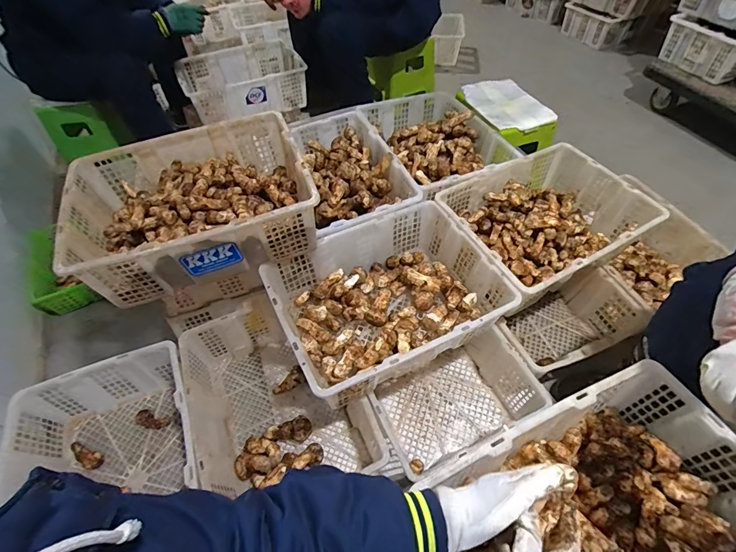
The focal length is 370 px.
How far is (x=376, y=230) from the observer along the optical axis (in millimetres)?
946

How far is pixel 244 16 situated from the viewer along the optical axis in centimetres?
217.1

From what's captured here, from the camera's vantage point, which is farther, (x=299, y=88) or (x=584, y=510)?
(x=299, y=88)

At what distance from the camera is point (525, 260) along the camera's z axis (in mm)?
943

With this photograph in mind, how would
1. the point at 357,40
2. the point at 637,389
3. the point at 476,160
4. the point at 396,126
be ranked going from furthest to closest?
the point at 357,40 > the point at 396,126 > the point at 476,160 > the point at 637,389

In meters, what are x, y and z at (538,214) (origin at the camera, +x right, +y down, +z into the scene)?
(0.447, -0.160, 0.972)

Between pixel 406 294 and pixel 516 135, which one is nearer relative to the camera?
pixel 406 294

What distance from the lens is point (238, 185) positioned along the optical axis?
33.93 inches

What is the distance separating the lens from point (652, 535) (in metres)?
0.561

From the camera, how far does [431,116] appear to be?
4.581 feet

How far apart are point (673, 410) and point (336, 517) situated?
0.595 m

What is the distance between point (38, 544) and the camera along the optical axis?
0.170 metres

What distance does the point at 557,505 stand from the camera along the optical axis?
1.432 ft

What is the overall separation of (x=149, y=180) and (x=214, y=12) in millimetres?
1561

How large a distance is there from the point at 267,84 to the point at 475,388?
137.7 cm

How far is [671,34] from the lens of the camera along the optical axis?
172.4cm

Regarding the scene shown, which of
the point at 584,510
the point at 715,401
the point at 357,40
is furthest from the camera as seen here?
the point at 357,40

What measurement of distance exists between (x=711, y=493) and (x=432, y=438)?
0.516 meters

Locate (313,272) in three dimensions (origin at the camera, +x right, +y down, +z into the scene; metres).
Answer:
(-0.139, -0.009, 0.957)

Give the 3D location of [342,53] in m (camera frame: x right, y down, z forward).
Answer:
(-0.109, -0.937, 1.567)

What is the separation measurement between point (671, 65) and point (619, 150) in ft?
1.804

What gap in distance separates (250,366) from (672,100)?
223.9 centimetres

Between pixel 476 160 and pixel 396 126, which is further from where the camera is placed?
pixel 396 126
